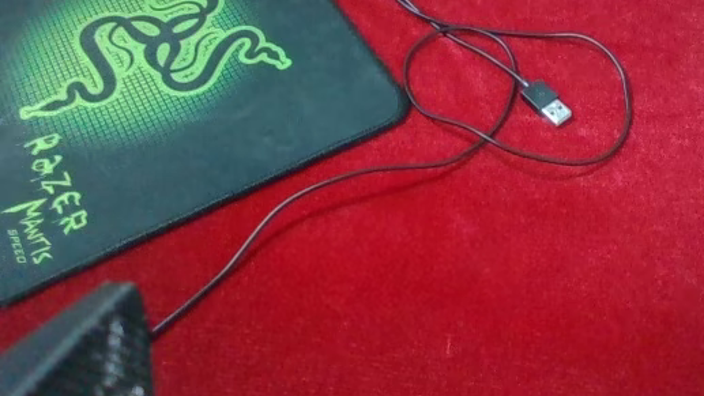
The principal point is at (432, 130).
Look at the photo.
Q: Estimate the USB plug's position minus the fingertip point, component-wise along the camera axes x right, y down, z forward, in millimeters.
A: (57, -49, 342)
